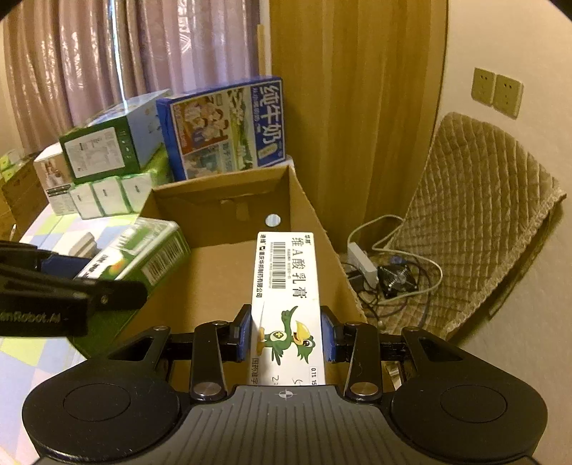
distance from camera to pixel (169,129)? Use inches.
18.2 inches.

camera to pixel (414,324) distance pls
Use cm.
69.0 centimetres.

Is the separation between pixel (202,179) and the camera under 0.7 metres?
Yes.

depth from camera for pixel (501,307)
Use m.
0.487 metres.

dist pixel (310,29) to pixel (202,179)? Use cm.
48.5 centimetres.

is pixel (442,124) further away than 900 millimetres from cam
No.

